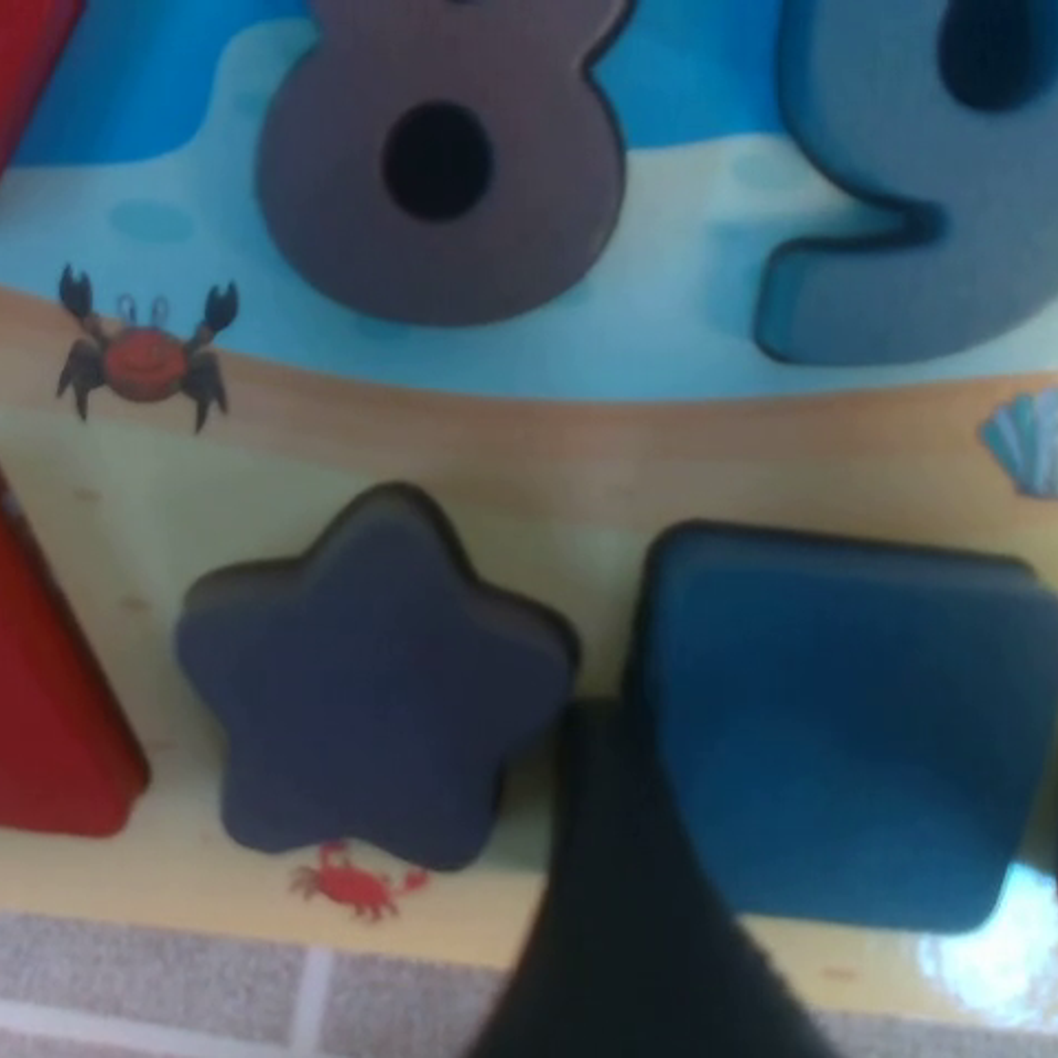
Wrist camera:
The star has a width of 3.2 cm.
